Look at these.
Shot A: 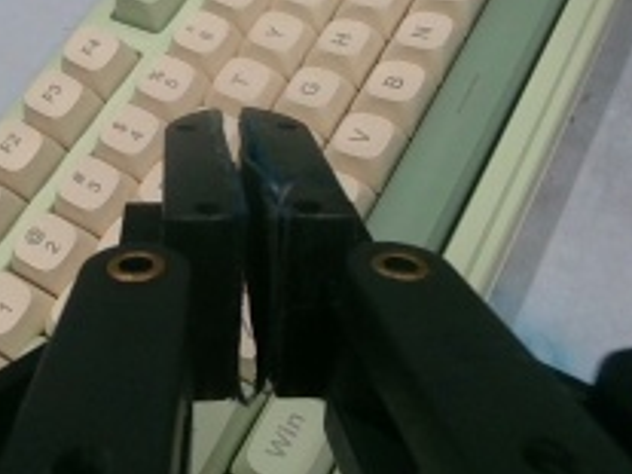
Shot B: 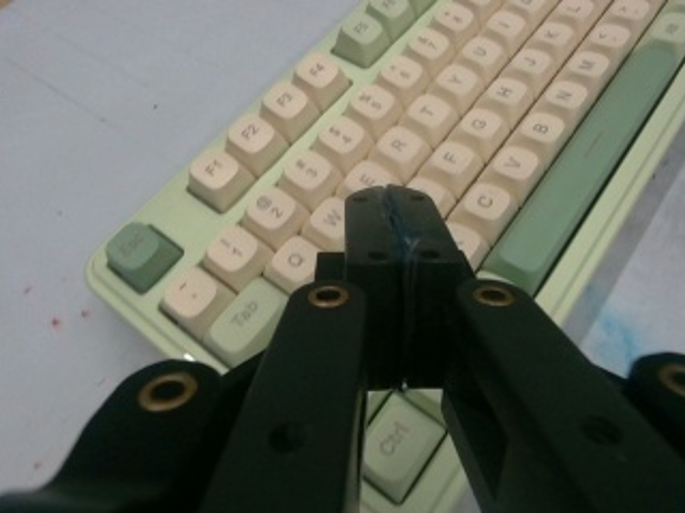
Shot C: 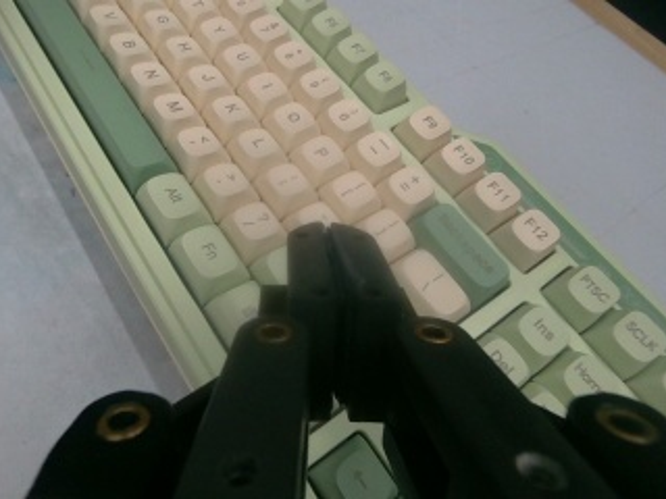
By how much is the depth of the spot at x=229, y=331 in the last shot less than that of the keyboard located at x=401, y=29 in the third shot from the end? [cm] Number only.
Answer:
5.9
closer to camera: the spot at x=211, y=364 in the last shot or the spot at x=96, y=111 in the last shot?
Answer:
spot at x=211, y=364 in the last shot
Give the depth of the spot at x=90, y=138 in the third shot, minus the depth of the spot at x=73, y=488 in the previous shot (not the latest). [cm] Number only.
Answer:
10.4
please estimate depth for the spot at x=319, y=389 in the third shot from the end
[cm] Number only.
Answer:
9.2
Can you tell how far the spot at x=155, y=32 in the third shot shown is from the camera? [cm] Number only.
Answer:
17.9
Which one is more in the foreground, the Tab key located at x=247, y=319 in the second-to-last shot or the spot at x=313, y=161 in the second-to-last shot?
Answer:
Tab key located at x=247, y=319 in the second-to-last shot
